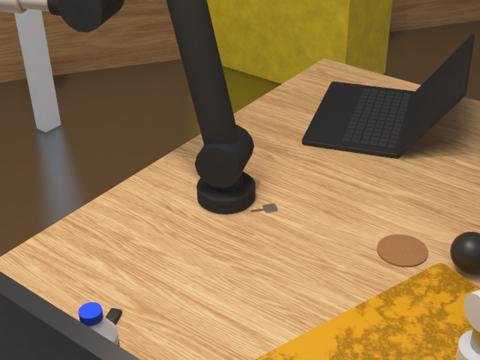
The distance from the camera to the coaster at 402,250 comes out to 1.2 metres.
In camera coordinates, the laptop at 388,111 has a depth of 1.6 metres.
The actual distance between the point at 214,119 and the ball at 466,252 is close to 0.5 metres.
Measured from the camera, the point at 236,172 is 1.3 metres away.
